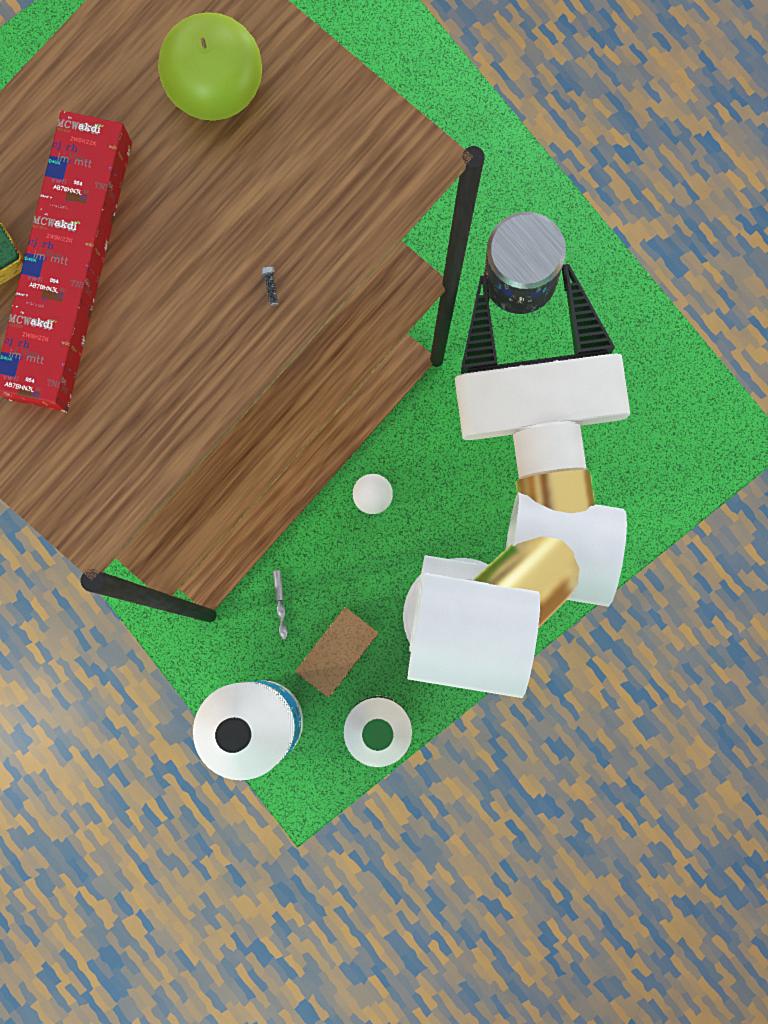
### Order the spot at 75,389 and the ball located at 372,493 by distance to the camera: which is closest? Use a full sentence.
Looking at the spot at 75,389 and the ball located at 372,493, the camera sits closer to the spot at 75,389.

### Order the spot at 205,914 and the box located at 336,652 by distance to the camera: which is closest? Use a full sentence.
Looking at the spot at 205,914 and the box located at 336,652, the camera sits closer to the box located at 336,652.

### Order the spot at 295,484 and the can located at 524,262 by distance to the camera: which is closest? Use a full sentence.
Looking at the spot at 295,484 and the can located at 524,262, the camera sits closer to the can located at 524,262.

